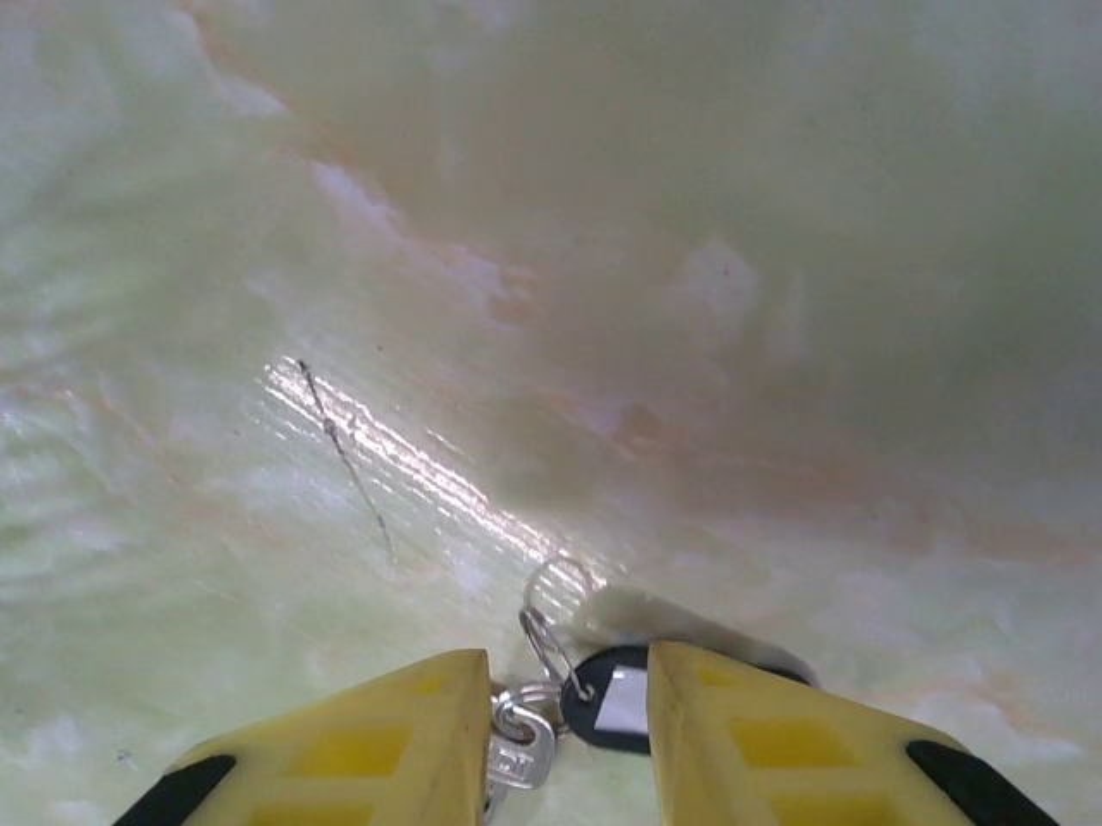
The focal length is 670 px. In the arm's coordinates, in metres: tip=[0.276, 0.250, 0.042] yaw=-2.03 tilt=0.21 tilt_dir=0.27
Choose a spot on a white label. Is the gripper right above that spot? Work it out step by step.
White label: at (622, 713)
Spot straight below the gripper: (590, 570)
Offset right in the image: about 0.006 m
Offset up in the image: about -0.023 m
Image right, in the arm's axes = (cos(yaw), sin(yaw)) = (cos(-2.03), sin(-2.03)) = (-0.443, -0.896)
Image up, in the arm's axes = (-sin(yaw), cos(yaw)) = (0.896, -0.443)
Move = offset right * image right + offset up * image up = 0.006 * (-0.443, -0.896) + (-0.023) * (0.896, -0.443) = (-0.023, 0.005) m
Goal = tip + move = (0.276, 0.250) + (-0.023, 0.005) = (0.253, 0.255) m
Distance to move = sqrt((-0.023)^2 + 0.005^2) = 0.024 m
Lined up (within 0.02 m)? 0.024 >= 0.02, so no
